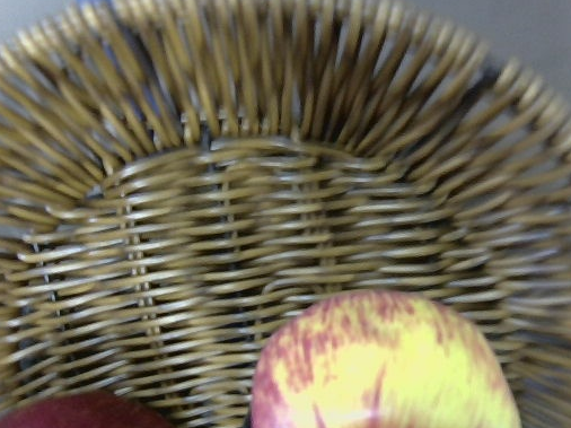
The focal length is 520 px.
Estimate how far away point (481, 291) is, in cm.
20.3
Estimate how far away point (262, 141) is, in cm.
19.1
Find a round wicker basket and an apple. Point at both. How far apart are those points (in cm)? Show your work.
Round wicker basket: at (195, 158), depth: about 19.3 cm
Apple: at (386, 418), depth: about 10.3 cm
Gap across the image: about 8.9 cm
Depth gap = 19.3 - 10.3 = 9.0 cm
Distance = sqrt(gap across the image^2 + depth gap^2) = sqrt(8.9^2 + 9.0^2) = 12.7 cm
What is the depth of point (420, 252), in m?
0.199
